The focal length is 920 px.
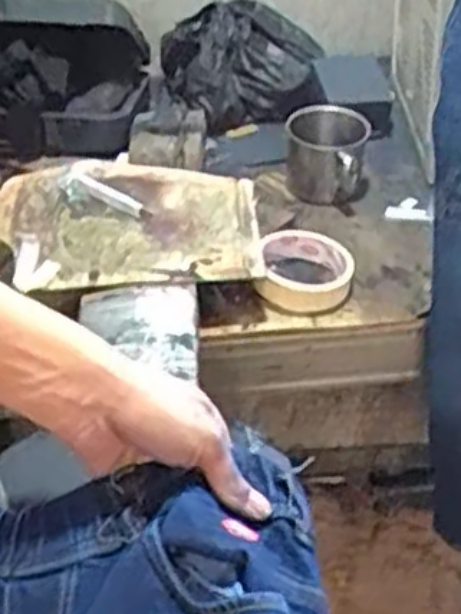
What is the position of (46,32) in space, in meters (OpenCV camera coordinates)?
(-0.200, -0.299, 0.983)

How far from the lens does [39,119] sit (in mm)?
993

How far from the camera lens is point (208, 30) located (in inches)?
41.35

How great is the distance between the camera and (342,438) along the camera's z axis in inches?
67.64

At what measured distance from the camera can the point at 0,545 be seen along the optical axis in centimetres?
57.1

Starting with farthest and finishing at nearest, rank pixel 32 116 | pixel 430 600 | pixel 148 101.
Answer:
pixel 430 600 > pixel 148 101 > pixel 32 116

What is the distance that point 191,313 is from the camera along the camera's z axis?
0.76 metres

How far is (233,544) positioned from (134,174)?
18.81 inches

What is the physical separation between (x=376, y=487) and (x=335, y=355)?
0.90 m

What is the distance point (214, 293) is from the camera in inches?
32.71

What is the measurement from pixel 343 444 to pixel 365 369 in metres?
0.89

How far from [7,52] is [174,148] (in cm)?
21.2

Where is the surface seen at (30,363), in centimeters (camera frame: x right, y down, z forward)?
(-11.3, 3.2, 52.0)

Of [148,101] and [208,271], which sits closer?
[208,271]

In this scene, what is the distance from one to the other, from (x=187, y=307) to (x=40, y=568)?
0.27m

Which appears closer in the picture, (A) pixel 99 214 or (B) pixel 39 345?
(B) pixel 39 345

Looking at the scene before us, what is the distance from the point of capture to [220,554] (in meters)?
0.52

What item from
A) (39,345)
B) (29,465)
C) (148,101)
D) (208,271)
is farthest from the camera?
(148,101)

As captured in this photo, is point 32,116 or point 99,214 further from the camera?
point 32,116

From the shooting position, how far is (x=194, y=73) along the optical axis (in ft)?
3.48

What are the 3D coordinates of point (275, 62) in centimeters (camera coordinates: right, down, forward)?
(5.3, -29.0, 108.1)

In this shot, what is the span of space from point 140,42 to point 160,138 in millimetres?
127

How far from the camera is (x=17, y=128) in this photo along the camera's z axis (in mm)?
1002
